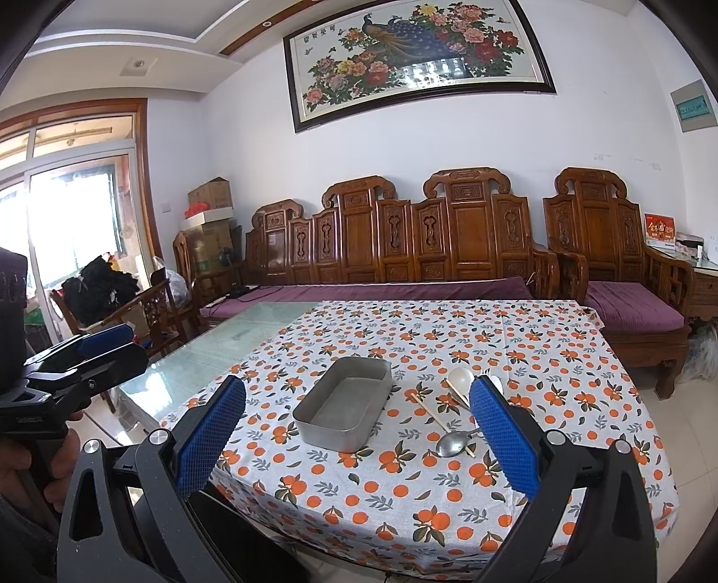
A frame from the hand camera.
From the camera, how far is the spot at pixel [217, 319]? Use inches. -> Around 64.4 in.
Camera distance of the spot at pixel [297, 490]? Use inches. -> Approximately 13.0 in.
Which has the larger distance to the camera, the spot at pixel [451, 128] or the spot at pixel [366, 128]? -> The farther one is the spot at pixel [366, 128].
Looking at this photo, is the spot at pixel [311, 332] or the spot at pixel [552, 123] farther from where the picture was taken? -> Probably the spot at pixel [552, 123].
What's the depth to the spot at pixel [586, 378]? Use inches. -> 16.2 in from the camera.
